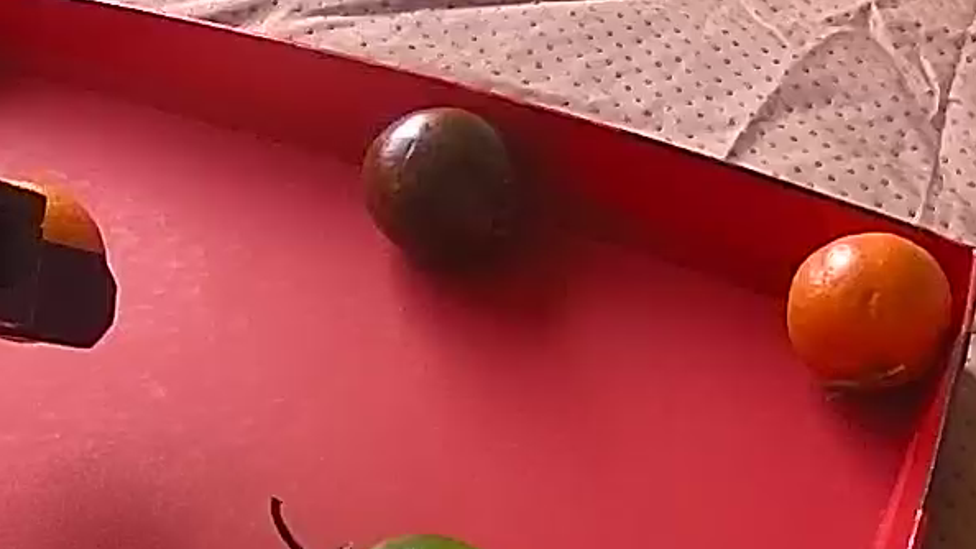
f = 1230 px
> Which direction on screen, down or up, brings the dark brown fruit at column 444, row 188 to the small orange at column 868, row 308?
down
> To put the dark brown fruit at column 444, row 188 where the small orange at column 868, row 308 is, should it go right or left in the photo?
right
> width of the dark brown fruit at column 444, row 188 more than 1.9 centimetres?
Yes.
